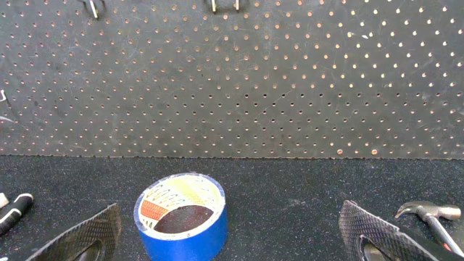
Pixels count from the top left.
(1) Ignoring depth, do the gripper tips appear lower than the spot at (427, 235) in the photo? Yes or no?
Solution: no
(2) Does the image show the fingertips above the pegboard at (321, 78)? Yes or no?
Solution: no
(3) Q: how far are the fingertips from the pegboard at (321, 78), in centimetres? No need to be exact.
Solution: 26
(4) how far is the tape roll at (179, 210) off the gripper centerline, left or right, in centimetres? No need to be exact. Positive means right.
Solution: -7
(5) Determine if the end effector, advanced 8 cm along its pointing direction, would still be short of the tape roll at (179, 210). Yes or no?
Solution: yes
